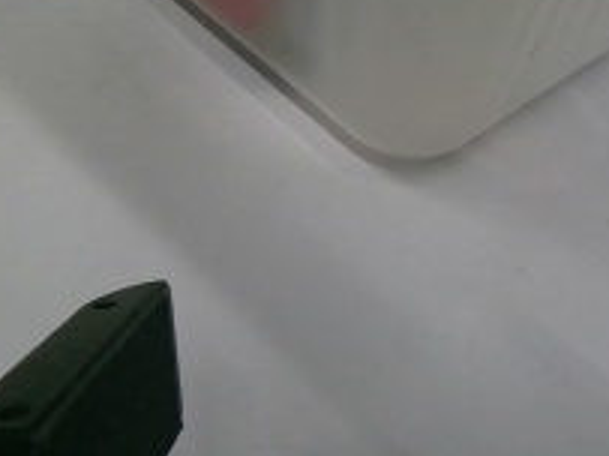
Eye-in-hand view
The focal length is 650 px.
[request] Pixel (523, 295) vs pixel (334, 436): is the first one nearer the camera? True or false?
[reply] false
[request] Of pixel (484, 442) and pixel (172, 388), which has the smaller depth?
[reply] pixel (172, 388)
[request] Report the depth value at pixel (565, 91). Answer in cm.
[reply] 20.7 cm
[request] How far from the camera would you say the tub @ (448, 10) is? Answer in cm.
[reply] 13.4 cm
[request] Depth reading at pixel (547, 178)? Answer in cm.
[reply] 18.1 cm
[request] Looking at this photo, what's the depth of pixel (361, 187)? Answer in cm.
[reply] 17.1 cm
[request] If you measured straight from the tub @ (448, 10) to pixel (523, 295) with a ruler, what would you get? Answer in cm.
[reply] 6.9 cm
